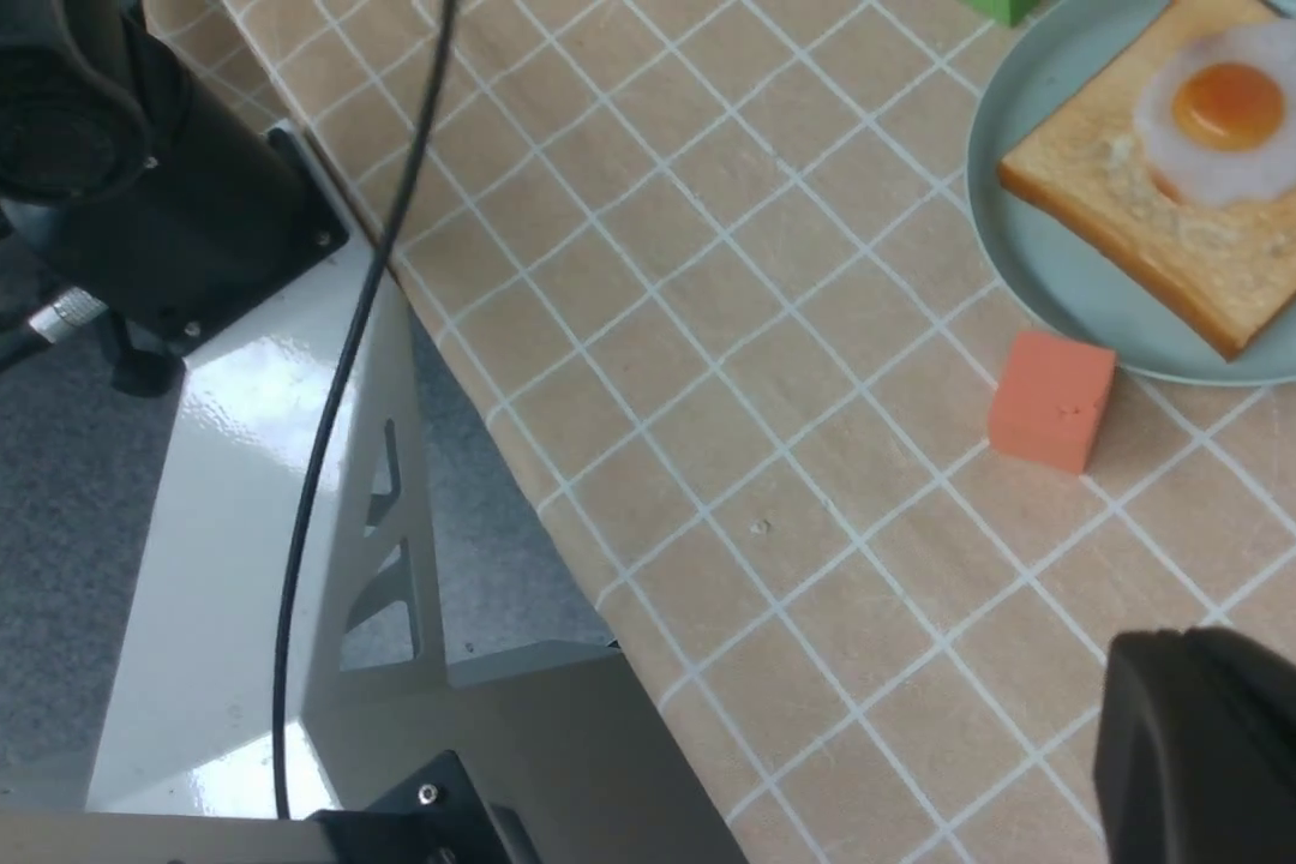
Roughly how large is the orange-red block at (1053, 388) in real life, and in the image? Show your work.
True size ≈ 4.4 cm
Edges: (1033, 460), (1067, 340)
Size in the image = √((1067 − 1033)² + (460 − 340)²) = 125 px
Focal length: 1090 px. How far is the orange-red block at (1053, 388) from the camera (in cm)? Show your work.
Depth = focal length × true size / size in the image = 1090 × 4.4 / 125 = 38.4 cm
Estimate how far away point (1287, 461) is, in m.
0.382
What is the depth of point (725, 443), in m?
0.433
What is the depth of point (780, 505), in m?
0.419
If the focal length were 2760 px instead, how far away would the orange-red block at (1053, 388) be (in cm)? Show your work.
Depth = focal length × true size / size in the image = 2760 × 4.4 / 125 = 97.2 cm
